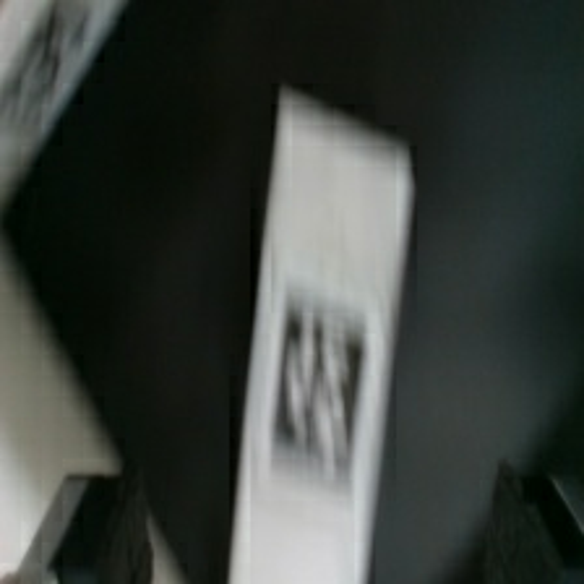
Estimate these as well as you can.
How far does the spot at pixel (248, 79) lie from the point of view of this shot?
~12 cm

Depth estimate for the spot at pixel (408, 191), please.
~12 cm

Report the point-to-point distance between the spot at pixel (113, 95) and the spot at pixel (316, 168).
~6 cm

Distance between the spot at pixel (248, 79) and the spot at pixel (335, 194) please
~3 cm

